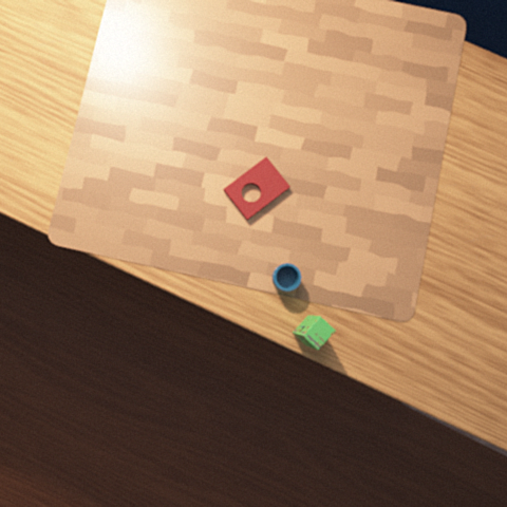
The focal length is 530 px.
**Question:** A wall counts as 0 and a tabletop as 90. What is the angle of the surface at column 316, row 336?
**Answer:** 90°

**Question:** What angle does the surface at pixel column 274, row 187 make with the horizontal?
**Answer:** 0°

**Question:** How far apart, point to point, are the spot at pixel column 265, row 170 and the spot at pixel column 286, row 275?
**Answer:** 15 cm

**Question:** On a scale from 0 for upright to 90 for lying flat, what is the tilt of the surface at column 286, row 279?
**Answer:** 89°

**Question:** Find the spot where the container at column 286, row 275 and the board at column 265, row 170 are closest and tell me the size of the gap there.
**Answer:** 8 cm

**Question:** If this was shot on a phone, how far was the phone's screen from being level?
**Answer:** 7°

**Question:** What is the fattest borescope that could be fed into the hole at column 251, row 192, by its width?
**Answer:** 3 cm

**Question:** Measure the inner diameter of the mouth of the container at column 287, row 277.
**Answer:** 3 cm

